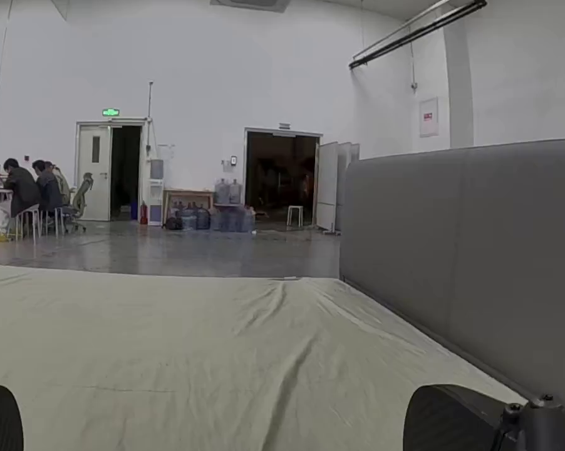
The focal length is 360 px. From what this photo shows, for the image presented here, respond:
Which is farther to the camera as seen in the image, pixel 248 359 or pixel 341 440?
pixel 248 359

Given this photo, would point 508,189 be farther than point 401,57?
No

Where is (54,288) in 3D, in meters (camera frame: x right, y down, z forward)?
(-0.792, 0.230, 1.064)

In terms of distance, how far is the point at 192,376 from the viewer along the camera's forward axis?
26.21 inches

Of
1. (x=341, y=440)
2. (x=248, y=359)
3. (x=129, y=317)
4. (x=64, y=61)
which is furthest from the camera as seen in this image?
(x=64, y=61)

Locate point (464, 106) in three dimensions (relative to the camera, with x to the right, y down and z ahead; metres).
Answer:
(4.203, -2.592, 7.219)

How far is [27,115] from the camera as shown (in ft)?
18.987

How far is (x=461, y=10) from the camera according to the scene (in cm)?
445.7

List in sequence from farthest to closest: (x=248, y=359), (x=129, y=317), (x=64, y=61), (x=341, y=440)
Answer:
(x=64, y=61), (x=129, y=317), (x=248, y=359), (x=341, y=440)

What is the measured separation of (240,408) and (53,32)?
821.0 centimetres

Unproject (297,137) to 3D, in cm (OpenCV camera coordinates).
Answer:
(36.0, -194.7, 777.5)

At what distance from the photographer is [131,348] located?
741mm

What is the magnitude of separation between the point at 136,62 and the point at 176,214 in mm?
3292

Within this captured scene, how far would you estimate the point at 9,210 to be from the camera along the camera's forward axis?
3.852 meters

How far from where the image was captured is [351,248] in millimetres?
1455

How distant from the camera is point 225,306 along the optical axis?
1.111 metres

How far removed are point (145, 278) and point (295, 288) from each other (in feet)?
1.948

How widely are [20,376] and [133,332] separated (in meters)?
0.330

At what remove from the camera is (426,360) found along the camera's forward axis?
0.791 meters

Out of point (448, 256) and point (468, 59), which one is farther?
point (468, 59)

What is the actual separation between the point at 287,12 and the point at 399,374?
8.205 m

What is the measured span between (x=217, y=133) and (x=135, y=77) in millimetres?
2087

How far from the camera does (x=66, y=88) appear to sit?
5985 mm
